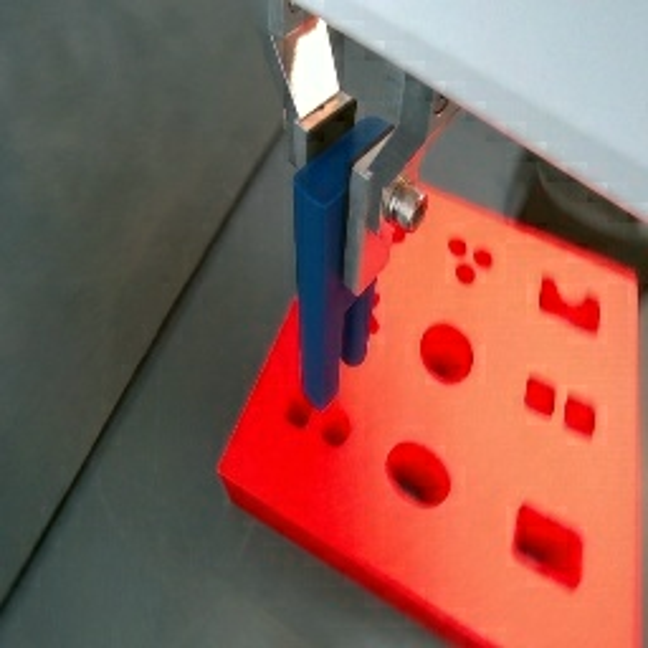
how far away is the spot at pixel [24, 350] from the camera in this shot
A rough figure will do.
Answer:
26 cm, roughly.
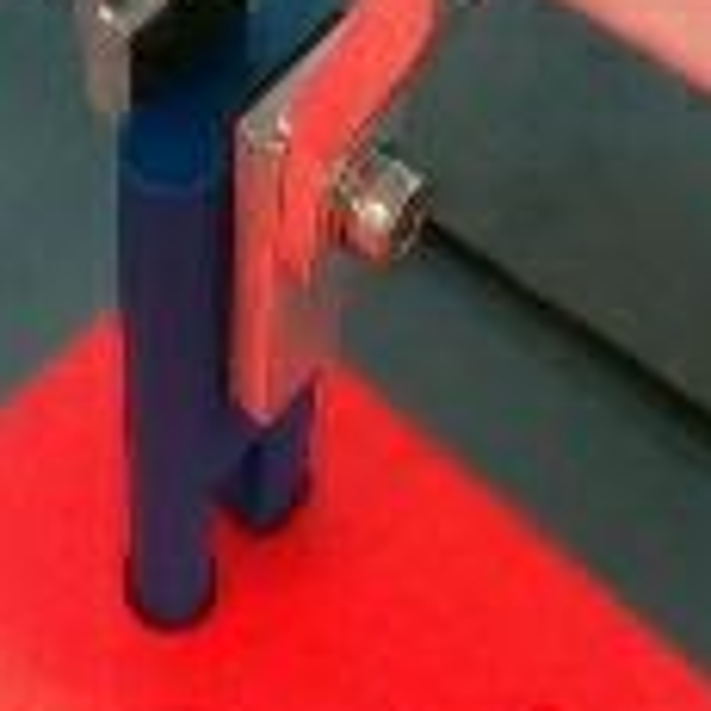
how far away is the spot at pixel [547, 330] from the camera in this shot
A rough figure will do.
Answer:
31 cm, roughly.
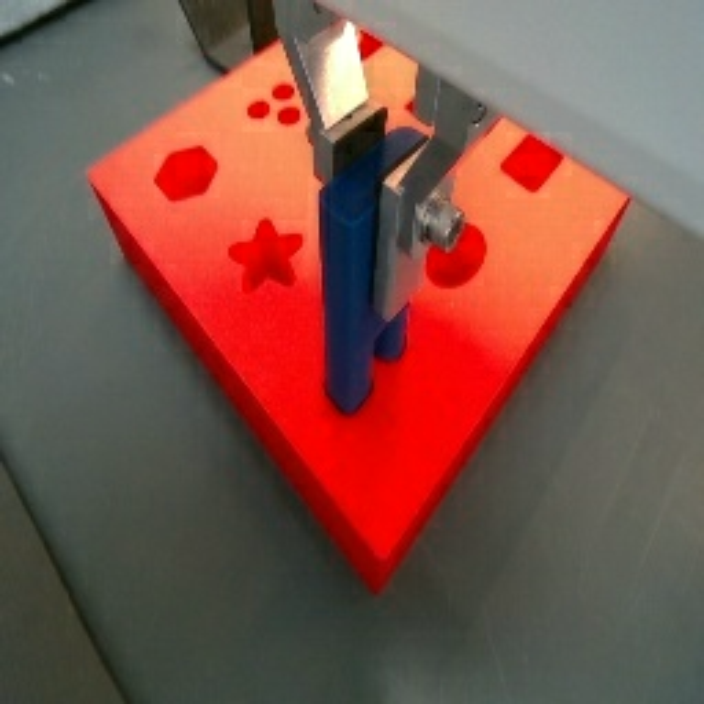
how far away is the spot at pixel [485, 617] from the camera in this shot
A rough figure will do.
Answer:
19 cm, roughly.
